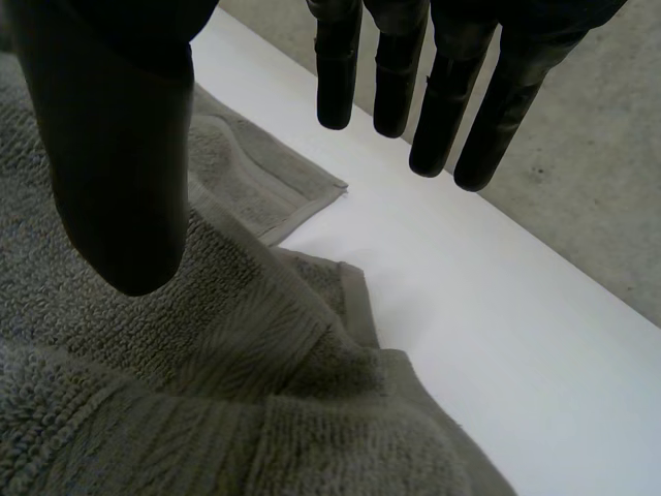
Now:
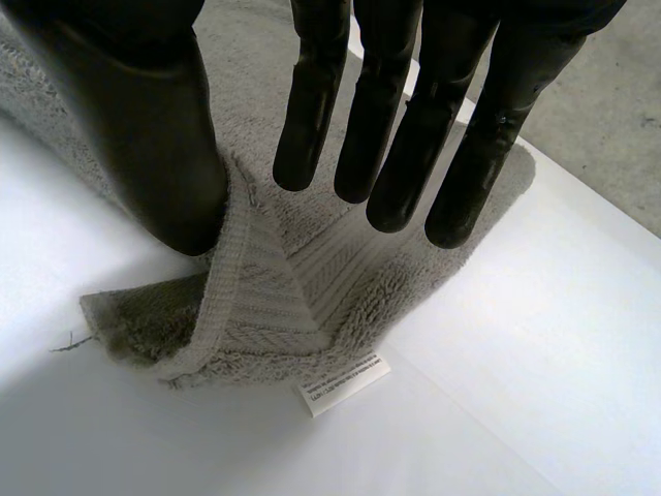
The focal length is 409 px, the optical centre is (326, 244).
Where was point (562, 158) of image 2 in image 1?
[604, 278]
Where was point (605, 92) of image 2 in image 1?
[648, 214]
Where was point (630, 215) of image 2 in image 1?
out of view
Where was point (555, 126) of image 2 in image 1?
[594, 244]
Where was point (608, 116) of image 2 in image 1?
[654, 238]
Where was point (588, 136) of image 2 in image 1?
[632, 258]
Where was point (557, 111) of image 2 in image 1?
[595, 229]
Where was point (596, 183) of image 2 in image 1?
[645, 308]
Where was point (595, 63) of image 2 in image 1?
[635, 185]
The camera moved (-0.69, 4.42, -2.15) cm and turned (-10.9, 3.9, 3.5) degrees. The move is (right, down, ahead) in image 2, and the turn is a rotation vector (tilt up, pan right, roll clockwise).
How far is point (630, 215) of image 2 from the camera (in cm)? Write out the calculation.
Same point in image 1: out of view, so can't triangulate
Depth ~ 58.7 cm
